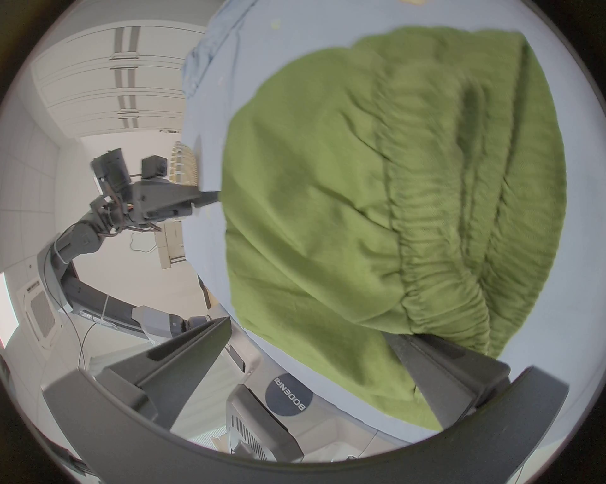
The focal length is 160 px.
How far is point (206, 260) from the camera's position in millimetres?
474

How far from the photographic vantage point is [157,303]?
2.434 metres

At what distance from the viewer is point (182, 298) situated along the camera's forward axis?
2864 millimetres

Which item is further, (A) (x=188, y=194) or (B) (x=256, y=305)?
(A) (x=188, y=194)

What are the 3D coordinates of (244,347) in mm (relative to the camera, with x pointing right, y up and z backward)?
(-135, -243, -330)

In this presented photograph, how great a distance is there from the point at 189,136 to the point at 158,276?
3.063m

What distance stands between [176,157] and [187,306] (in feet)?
12.160

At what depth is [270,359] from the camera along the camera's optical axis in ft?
0.876

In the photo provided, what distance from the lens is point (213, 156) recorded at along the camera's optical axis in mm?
320

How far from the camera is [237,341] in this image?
351mm

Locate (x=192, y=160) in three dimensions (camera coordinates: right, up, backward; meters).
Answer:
(-0.336, 0.250, -0.408)

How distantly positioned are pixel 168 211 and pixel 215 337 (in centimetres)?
21.2

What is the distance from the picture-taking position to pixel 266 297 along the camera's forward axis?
12.2cm

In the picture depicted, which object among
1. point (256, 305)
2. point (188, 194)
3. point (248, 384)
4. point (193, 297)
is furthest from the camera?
point (193, 297)

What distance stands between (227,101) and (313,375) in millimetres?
499

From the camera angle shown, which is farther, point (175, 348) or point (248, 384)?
point (248, 384)

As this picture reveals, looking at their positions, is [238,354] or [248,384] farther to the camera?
[238,354]

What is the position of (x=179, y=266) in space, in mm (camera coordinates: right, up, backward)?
(-2392, -458, -2698)

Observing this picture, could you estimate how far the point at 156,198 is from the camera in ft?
0.431

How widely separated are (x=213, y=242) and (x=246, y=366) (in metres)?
0.311

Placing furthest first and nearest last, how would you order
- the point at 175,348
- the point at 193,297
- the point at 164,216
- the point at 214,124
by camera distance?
the point at 193,297 > the point at 214,124 > the point at 164,216 > the point at 175,348

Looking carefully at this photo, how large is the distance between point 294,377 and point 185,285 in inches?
141.89

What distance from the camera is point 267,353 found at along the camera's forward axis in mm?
266
